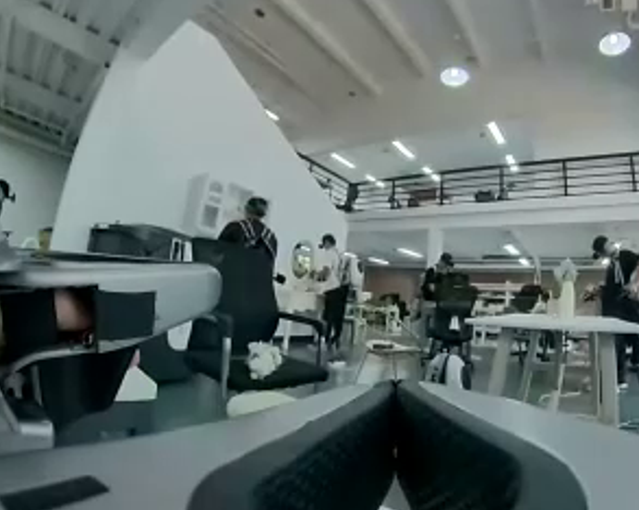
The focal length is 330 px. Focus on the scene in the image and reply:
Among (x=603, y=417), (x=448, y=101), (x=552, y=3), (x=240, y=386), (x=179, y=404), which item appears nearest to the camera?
(x=603, y=417)

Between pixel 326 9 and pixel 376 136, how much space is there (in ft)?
8.862

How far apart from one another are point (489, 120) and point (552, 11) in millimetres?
2181

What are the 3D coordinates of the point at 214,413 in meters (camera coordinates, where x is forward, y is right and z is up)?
(1.822, -0.610, -0.883)

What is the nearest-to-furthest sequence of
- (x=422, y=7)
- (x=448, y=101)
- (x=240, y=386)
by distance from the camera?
(x=240, y=386) → (x=422, y=7) → (x=448, y=101)

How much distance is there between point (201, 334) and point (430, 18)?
580.1 cm

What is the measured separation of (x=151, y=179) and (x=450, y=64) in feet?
18.492

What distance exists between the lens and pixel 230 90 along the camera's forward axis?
3.575 meters

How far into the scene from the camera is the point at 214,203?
11.554 ft

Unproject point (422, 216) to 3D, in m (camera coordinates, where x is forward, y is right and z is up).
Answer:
(6.032, 1.930, 0.721)

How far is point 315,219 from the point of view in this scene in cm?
517.5

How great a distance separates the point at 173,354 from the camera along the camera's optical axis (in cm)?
220.9

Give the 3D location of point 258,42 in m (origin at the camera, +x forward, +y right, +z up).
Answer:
(5.532, -1.290, 3.868)

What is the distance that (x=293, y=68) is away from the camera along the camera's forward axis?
20.573 feet

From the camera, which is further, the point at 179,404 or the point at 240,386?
the point at 179,404

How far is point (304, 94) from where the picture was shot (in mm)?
7151

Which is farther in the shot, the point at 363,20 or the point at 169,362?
the point at 363,20

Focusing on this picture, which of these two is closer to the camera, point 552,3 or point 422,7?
point 552,3

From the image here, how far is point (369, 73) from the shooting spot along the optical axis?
20.374 ft

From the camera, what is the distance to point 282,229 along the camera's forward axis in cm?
451.5

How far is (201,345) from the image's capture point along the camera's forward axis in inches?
56.73

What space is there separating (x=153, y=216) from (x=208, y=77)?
159.1 cm

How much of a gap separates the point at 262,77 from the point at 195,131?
395.4cm
